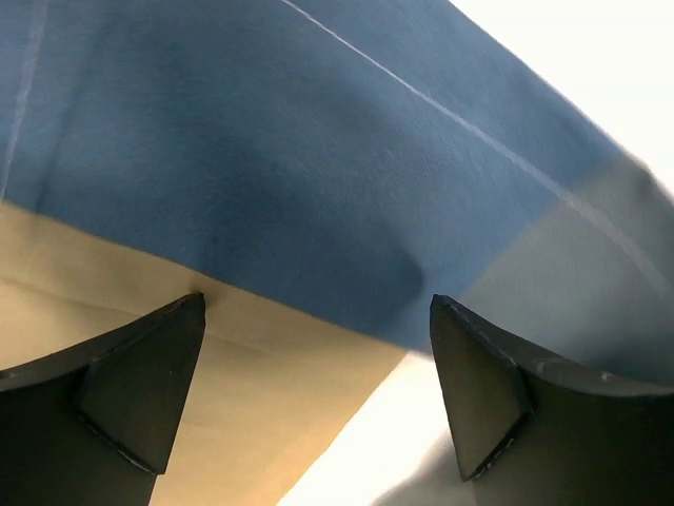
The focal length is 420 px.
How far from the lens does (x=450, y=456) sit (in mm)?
232

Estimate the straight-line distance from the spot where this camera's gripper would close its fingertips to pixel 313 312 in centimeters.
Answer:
1.1

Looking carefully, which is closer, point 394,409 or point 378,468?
point 394,409

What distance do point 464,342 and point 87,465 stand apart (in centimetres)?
9.0

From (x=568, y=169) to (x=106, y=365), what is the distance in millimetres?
152

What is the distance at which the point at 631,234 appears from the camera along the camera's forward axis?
0.17 meters

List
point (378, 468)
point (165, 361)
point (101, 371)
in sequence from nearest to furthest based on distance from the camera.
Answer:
point (101, 371), point (165, 361), point (378, 468)

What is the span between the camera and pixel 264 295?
0.15 m

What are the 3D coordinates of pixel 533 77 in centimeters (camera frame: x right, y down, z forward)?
(6.2, -5.5, 12.4)

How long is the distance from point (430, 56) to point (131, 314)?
0.424 ft

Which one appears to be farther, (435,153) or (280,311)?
(280,311)

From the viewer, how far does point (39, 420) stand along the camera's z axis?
6.8 centimetres

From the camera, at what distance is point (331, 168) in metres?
0.13

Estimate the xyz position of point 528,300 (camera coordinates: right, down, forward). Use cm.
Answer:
(8.5, 1.9, 17.6)

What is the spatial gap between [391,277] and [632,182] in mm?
95

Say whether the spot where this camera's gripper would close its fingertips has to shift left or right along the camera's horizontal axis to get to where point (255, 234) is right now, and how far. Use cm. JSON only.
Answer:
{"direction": "left", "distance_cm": 1.9}

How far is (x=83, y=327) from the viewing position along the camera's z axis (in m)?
0.15

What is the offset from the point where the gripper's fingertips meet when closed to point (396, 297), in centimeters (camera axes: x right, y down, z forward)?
(3.2, -0.1, 1.3)

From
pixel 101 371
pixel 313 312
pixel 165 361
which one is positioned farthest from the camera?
pixel 313 312

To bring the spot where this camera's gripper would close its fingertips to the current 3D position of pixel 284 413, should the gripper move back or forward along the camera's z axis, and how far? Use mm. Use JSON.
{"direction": "forward", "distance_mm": 39}

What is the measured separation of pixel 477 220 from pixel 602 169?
4.8cm

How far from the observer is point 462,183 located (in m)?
0.14

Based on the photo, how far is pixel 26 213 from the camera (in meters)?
0.12

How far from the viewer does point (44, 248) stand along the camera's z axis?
0.13m

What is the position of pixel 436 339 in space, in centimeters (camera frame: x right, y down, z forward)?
(3.6, 2.8, 13.9)

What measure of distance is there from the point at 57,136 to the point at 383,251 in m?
0.11
